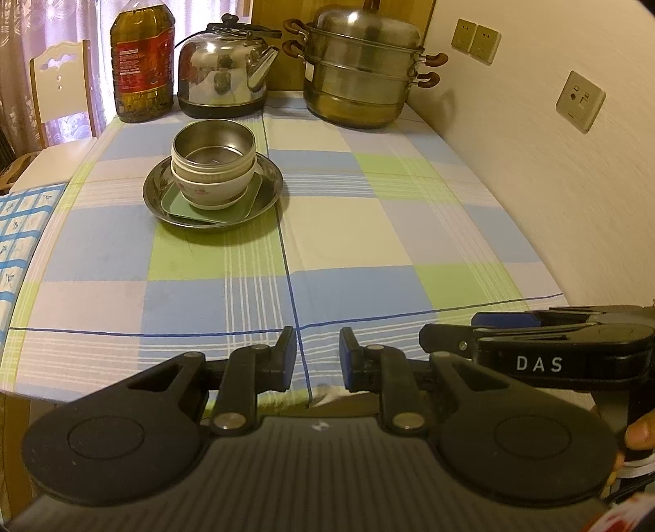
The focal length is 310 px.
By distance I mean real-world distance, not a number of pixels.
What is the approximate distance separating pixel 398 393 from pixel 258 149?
564mm

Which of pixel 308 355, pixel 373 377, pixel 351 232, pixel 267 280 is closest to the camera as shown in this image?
pixel 373 377

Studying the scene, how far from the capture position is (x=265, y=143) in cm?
57.6

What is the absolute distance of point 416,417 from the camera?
2.37 inches

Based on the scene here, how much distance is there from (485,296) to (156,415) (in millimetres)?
438

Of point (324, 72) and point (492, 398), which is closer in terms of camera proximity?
point (492, 398)

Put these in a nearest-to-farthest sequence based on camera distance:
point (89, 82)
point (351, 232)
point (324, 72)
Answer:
point (351, 232) → point (324, 72) → point (89, 82)

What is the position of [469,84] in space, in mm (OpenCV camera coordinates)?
(371, -435, 602)

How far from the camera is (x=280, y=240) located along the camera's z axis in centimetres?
41.2

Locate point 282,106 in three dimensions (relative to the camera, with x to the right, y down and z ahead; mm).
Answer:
(-97, -392, 708)

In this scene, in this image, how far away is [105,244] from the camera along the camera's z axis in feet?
1.148

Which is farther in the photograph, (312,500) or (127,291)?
(127,291)

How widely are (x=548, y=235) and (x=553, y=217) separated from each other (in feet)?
0.116

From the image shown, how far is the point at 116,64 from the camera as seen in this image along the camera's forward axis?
0.455 metres

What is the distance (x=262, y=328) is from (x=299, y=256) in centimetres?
11.4

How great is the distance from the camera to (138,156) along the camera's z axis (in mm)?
492

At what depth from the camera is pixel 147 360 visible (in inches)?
10.57

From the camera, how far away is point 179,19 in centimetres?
109.8

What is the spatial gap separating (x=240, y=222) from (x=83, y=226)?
0.854 ft

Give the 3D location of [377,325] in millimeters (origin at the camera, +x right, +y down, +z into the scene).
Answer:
(66, 76, 343)

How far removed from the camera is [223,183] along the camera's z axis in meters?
0.373

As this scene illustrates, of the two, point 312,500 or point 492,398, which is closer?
point 312,500

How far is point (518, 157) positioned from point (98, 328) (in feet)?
2.493
